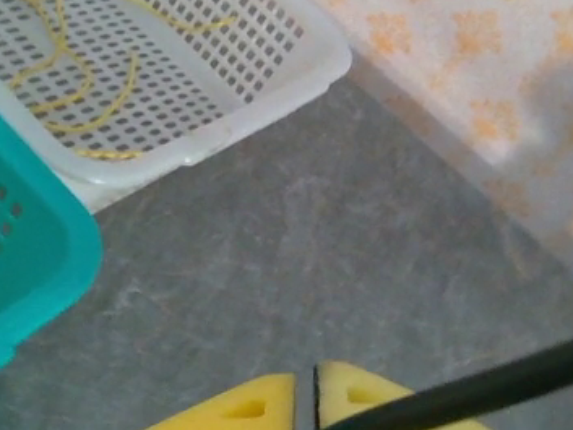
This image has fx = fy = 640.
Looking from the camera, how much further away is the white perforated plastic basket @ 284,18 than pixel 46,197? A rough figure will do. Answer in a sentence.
Depth difference is 20 centimetres.
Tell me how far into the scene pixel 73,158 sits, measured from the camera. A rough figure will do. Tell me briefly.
Looks like 29 centimetres.
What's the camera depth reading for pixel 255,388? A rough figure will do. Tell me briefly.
Somewhere near 9 centimetres.
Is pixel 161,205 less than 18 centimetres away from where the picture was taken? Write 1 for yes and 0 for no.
0
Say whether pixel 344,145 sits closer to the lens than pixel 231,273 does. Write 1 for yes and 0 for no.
0
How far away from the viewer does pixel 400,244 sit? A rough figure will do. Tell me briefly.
53 centimetres from the camera.
